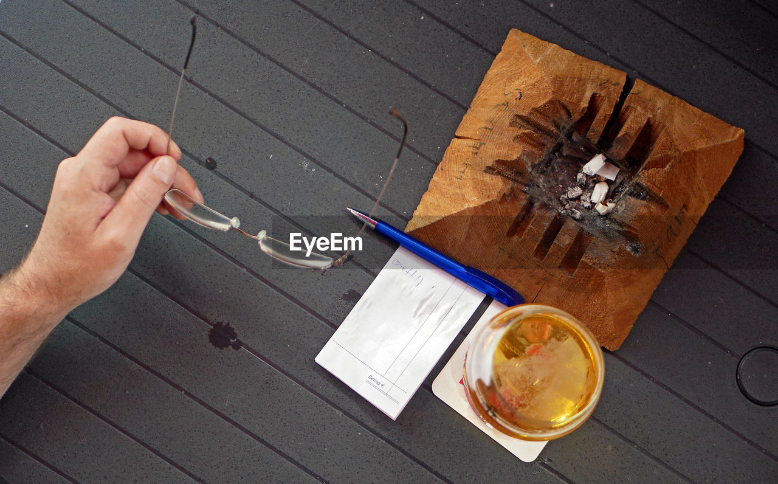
Prompt: Guess how far the paper coaster at 461,402 is from the lens. [cm] Leave out the unit.
Response: 45.2

Prompt: distance camera point 180,366
[cm] Leave out the unit.
Response: 45.9

Prompt: Give the depth of the paper notepad at 399,330 relative to the camera. [cm] Leave out the unit.
Response: 45.8

Prompt: Using depth, how far is point 57,15 from the paper notepad at 399,330 in cm? Leave out the unit.
Response: 34.3

Prompt: Checking: how far is the wooden ashtray block at 547,159 from my camera right now in cm? Leave out the unit.
Response: 46.0

Prompt: What's the camera depth reading for the blue ballpoint pen at 446,263 in cm? Leave out the unit.
Response: 45.2

Prompt: What distance is the glass of beer at 533,373 from the camera at in cm? Leave out the unit.
Response: 42.3

